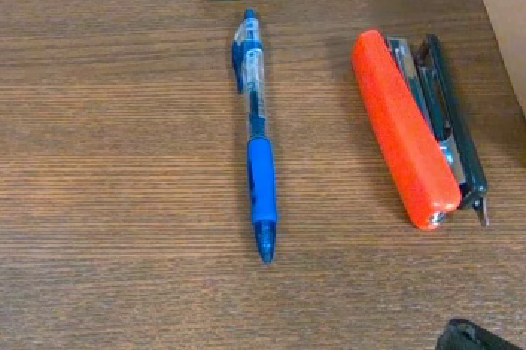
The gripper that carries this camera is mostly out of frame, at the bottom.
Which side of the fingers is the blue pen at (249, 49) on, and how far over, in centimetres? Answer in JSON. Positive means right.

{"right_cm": 2.3}

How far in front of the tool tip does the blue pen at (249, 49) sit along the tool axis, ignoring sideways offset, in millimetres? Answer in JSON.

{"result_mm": 184}

